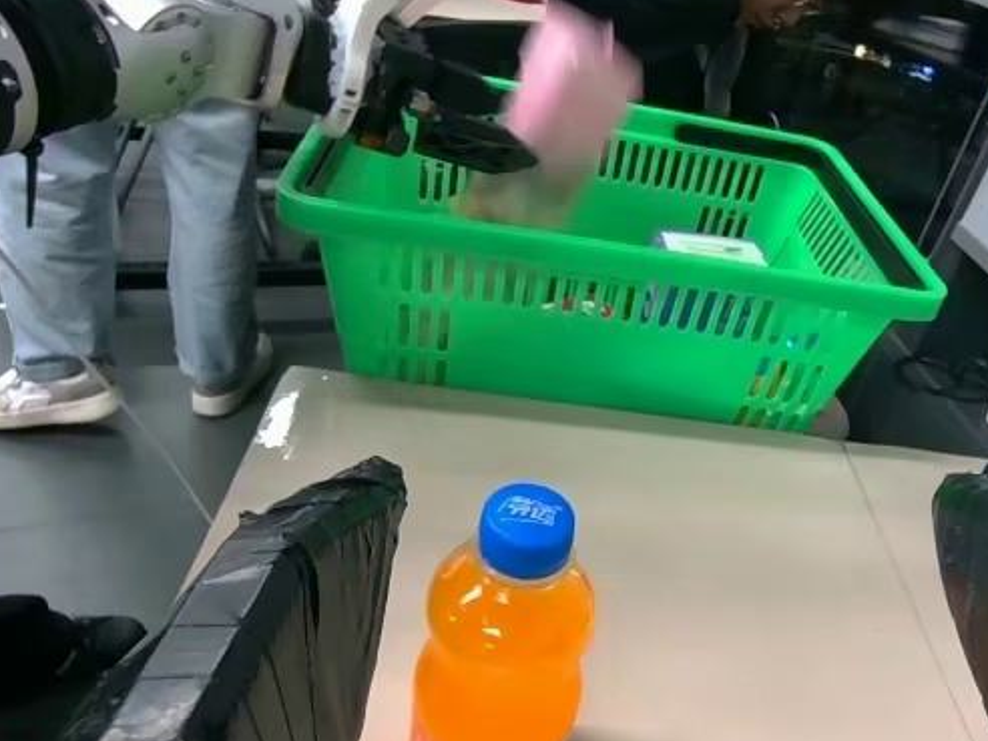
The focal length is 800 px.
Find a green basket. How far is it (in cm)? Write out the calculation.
Position in the image: (591, 318)
Opposite edges: (280, 213), (942, 299)
Size in pixels = sqrt((942 - 280)^2 + (299 - 213)^2) = 668 px
Real size ≈ 40.0 cm
Distance = focal length * real size / size in pixels = 800 * 40.0 / 668 = 47.9 cm
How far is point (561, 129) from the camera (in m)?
0.475
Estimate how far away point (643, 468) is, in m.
0.503
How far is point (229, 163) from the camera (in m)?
1.214
